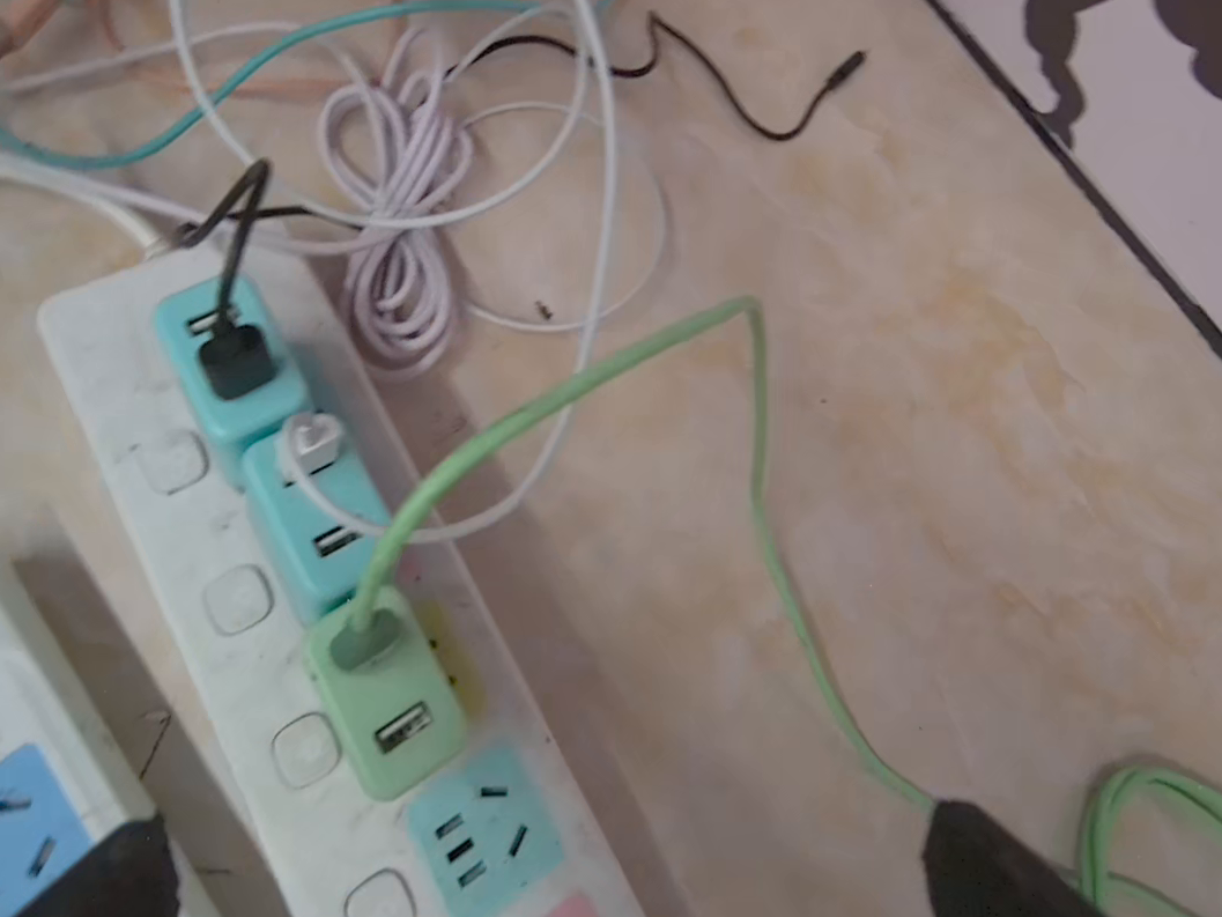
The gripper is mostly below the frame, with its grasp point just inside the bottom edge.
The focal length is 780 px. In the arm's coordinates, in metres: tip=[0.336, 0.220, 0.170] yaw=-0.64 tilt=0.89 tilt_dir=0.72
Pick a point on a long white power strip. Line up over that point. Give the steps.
Long white power strip: pixel (238, 675)
Spot straight below the gripper: (417, 799)
Offset right in the image ≈ -0.049 m
Offset up in the image ≈ 0.029 m
Image right, in the arm's axes = (cos(yaw), sin(yaw)) = (cos(-0.64), sin(-0.64)) = (0.802, -0.597)
Image up, in the arm's axes = (-sin(yaw), cos(yaw)) = (0.597, 0.802)
Move = offset right · image right + offset up · image up = -0.049 · (0.802, -0.597) + 0.029 · (0.597, 0.802) = (-0.022, 0.053) m
New position = tip + move = (0.336, 0.220) + (-0.022, 0.053) = (0.314, 0.273) m
Distance to move = √((-0.022)² + 0.053²) = 0.057 m
Lined up before the move (within 0.02 m)? 0.057 ≥ 0.02, so no
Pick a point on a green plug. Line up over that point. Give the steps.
Green plug: pixel (394, 710)
Spot straight below the gripper: (417, 799)
Offset right in the image ≈ -0.011 m
Offset up in the image ≈ 0.019 m
Image right, in the arm's axes = (cos(yaw), sin(yaw)) = (cos(-0.64), sin(-0.64)) = (0.802, -0.597)
Image up, in the arm's axes = (-sin(yaw), cos(yaw)) = (0.597, 0.802)
Move = offset right · image right + offset up · image up = -0.011 · (0.802, -0.597) + 0.019 · (0.597, 0.802) = (0.003, 0.022) m
New position = tip + move = (0.336, 0.220) + (0.003, 0.022) = (0.339, 0.242) m
Distance to move = √(0.003² + 0.022²) = 0.022 m
Lined up before the move (within 0.02 m)? 0.022 ≥ 0.02, so no
